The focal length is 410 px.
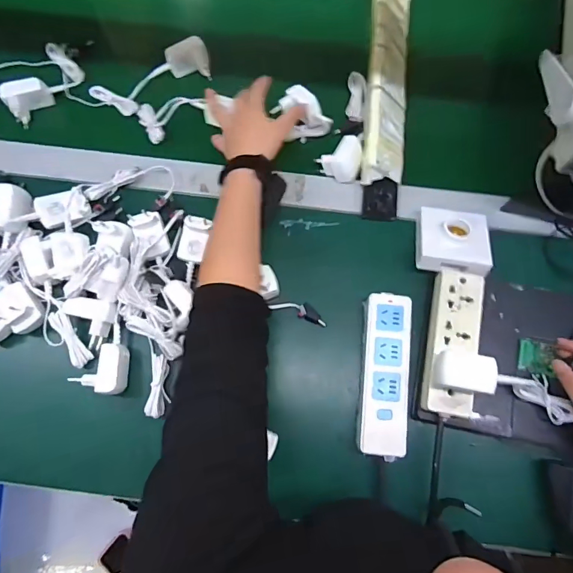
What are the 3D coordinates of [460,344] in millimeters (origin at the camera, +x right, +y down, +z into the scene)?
(202, 68, 464)

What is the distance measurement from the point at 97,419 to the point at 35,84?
0.498 m

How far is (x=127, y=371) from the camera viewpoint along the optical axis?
1.703 ft

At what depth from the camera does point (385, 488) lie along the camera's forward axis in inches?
18.07

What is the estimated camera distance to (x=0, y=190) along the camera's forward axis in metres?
0.536

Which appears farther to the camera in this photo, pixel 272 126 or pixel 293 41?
pixel 293 41

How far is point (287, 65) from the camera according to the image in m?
0.802

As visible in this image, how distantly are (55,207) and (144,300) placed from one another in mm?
171

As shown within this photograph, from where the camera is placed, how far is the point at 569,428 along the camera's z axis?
45.7 cm

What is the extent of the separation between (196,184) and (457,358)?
0.412 metres

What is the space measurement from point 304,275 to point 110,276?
0.796 feet

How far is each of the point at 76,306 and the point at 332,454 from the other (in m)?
0.367

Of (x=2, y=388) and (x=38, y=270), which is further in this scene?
(x=2, y=388)

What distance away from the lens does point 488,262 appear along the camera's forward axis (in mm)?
496

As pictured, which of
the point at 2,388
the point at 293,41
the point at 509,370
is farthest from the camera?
the point at 293,41

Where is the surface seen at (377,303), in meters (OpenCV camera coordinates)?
(0.115, 0.022, 0.511)

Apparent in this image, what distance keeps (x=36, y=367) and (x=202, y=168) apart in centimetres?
37.5

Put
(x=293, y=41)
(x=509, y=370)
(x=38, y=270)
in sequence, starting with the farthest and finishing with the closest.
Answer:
(x=293, y=41) → (x=38, y=270) → (x=509, y=370)

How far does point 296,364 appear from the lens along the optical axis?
52.7cm

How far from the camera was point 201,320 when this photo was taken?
1.382ft

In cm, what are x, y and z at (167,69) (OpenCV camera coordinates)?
(-17.8, -32.6, 62.8)

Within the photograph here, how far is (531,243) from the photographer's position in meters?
0.557

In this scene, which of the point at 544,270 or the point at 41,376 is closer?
the point at 544,270
